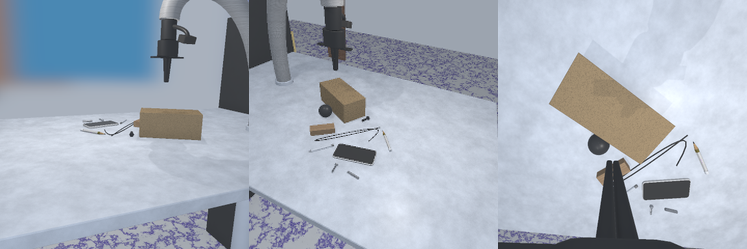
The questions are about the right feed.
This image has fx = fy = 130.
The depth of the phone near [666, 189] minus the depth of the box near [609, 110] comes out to 17.1 centimeters.
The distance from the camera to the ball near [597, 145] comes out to 29.7 centimeters.
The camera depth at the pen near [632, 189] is 40.0 centimeters.
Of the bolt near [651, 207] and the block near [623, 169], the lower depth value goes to the block.
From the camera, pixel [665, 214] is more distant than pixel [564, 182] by 6.8 centimeters.
